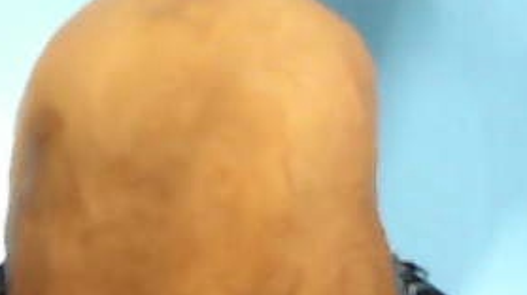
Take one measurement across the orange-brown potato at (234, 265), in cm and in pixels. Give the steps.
Physical span ≈ 4.8 cm
Endpoints: (8, 265), (391, 265)
Span in the image = 391 - 8 = 383 px
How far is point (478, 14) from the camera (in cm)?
14.8
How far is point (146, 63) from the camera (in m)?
0.097
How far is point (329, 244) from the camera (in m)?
0.098
